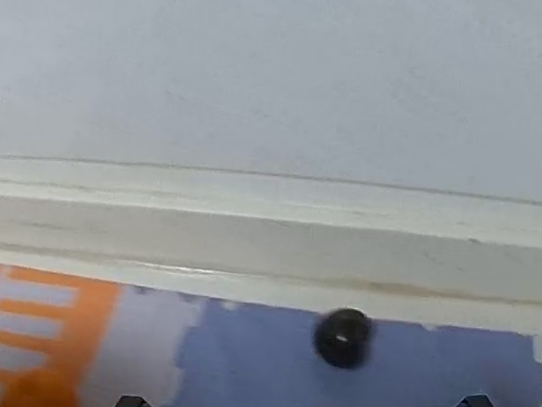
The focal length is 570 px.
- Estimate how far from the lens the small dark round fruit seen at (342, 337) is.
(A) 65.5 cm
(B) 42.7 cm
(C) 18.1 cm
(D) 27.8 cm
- (D) 27.8 cm
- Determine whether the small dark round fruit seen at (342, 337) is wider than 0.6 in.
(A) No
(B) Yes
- (B) Yes
